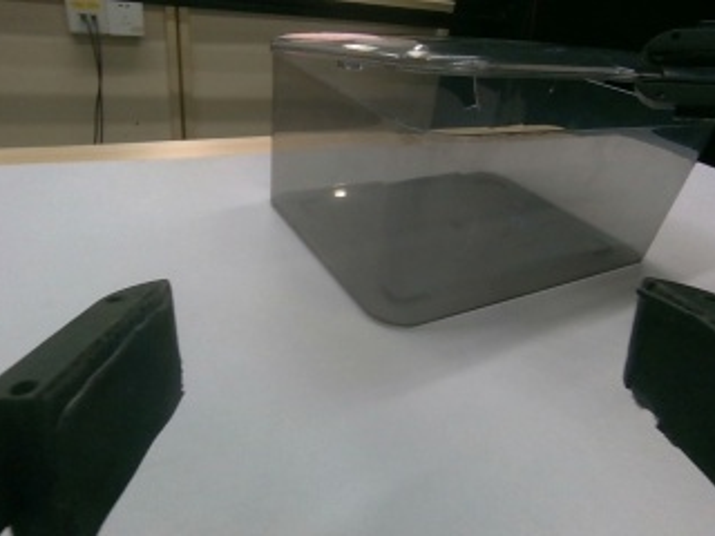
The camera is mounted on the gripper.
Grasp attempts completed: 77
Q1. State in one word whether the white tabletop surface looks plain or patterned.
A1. Plain

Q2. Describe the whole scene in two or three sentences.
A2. A clear, smoky-grey plastic container with rounded corners rests on a white tabletop between two dark gripper fingers. Part of another dark device is visible near the container at the upper right. Behind the table is a beige wall with a white electrical outlet and cables hanging from it.

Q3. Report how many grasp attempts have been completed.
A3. 77 grasp attempts

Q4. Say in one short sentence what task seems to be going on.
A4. A gripper with open jaws seems to be approaching a transparent container on a table, perhaps to handle it.

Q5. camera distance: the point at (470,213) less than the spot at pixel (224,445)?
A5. nope

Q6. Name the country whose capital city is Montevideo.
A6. Montevideo is the capital of Uruguay.

